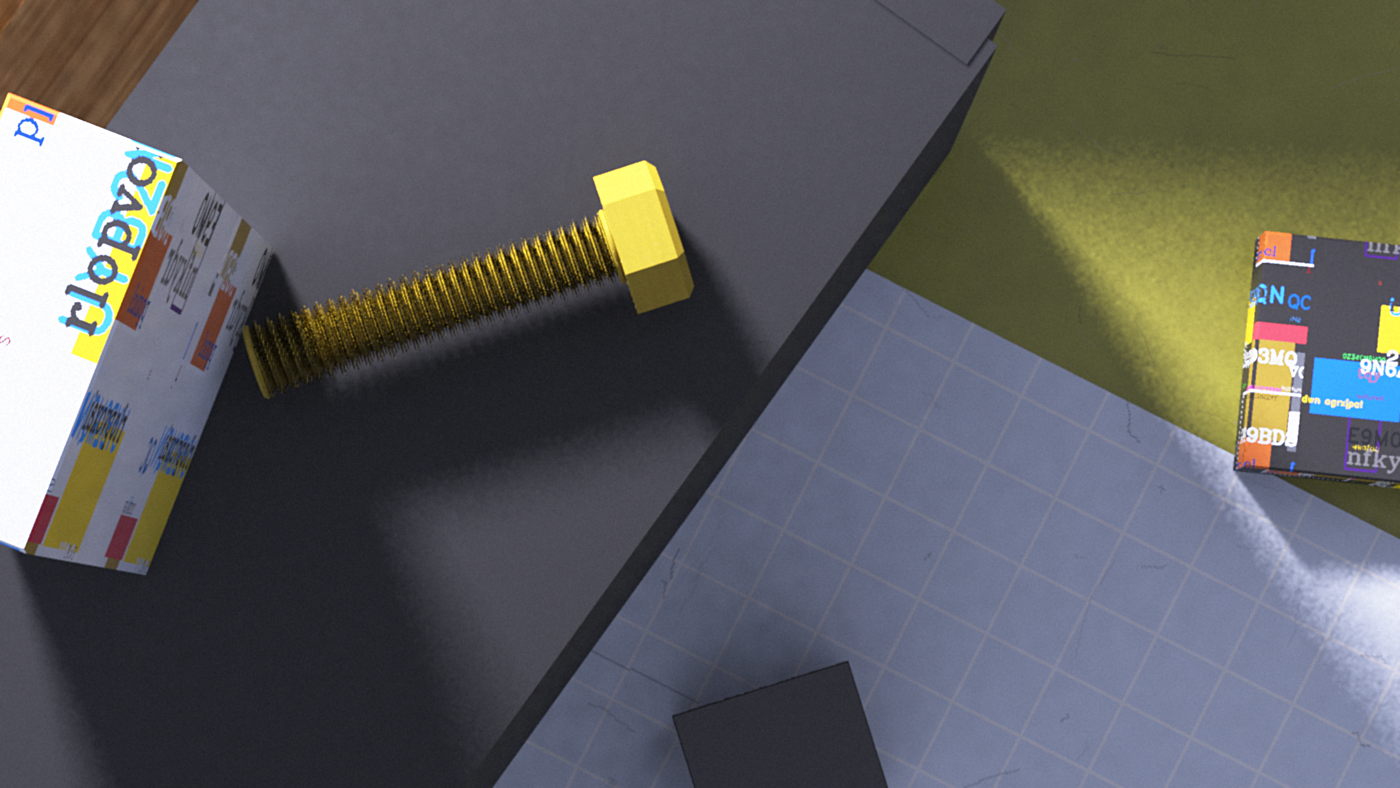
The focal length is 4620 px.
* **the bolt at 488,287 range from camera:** 114.5 cm.
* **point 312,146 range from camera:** 117.0 cm.
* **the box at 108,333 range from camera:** 96.3 cm.
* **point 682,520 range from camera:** 137.6 cm.
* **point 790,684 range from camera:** 134.4 cm.
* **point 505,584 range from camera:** 116.3 cm.
